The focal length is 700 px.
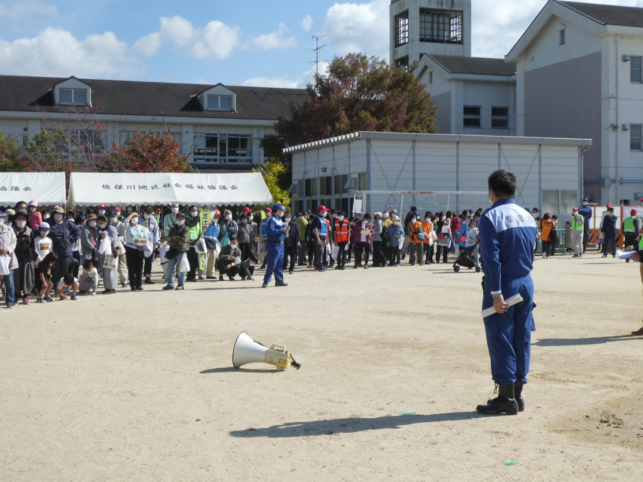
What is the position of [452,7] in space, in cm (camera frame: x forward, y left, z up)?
(5525, -1028, 1837)

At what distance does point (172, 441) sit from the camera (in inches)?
203

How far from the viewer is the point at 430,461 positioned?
4.66 metres

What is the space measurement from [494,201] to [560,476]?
2.41 metres

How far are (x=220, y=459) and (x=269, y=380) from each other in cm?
238

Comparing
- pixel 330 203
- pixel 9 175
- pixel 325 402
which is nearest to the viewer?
pixel 325 402

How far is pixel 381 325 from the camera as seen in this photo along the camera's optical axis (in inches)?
411

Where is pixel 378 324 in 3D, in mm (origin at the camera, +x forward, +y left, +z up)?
(10586, -862, -1251)

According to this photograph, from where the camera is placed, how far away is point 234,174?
2466cm

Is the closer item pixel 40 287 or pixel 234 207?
pixel 40 287

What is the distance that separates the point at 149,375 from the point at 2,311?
22.0 feet

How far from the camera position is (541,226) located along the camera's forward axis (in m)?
25.2

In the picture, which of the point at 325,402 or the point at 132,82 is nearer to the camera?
the point at 325,402

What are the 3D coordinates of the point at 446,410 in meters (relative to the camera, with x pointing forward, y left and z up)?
(5.91, -1.05, -1.42)

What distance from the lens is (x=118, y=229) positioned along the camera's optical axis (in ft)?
54.5

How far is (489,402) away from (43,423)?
3.61 m

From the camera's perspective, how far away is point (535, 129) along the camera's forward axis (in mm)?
40062

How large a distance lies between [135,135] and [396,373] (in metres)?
34.3

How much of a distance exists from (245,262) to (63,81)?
104ft

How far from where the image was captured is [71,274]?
49.3ft

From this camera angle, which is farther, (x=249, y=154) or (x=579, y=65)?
(x=249, y=154)

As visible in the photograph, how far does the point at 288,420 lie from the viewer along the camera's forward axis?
567cm

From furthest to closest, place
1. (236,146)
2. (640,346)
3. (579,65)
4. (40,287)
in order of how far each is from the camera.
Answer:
(236,146)
(579,65)
(40,287)
(640,346)
